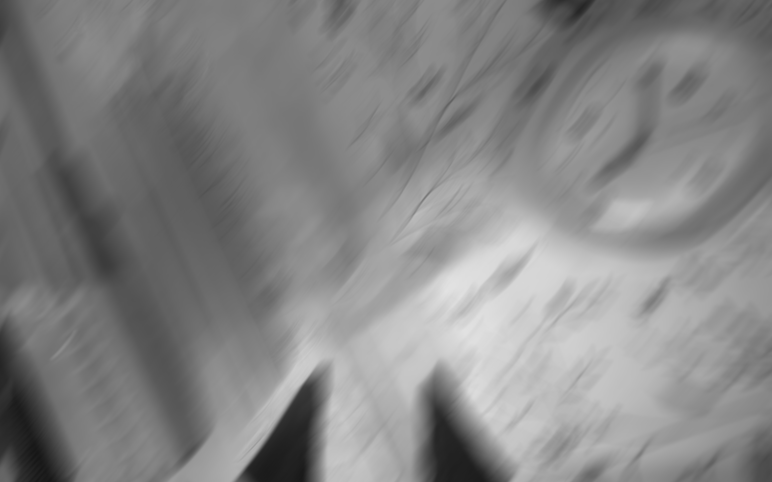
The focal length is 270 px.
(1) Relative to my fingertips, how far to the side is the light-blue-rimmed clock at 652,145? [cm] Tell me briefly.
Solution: 12.3 centimeters to the right, roughly.
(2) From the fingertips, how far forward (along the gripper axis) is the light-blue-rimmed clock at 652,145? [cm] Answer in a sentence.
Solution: I'd say 5.8 centimeters.
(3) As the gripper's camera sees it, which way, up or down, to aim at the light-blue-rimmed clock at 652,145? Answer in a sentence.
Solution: Shift up, then it points at the light-blue-rimmed clock at 652,145.
